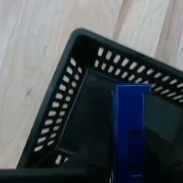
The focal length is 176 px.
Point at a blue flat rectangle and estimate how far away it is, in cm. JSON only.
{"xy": [132, 119], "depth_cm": 7.8}
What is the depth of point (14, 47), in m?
0.16
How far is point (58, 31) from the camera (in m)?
0.17
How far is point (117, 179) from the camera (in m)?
0.08
